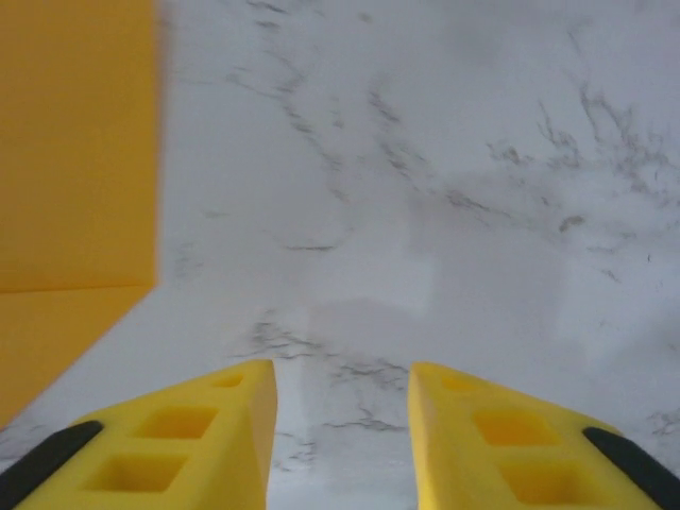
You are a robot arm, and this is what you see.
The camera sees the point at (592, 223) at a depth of 19.2 centimeters.
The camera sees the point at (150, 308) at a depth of 14.8 centimeters.
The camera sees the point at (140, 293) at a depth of 14.7 centimeters.
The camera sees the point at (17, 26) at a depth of 13.7 centimeters.
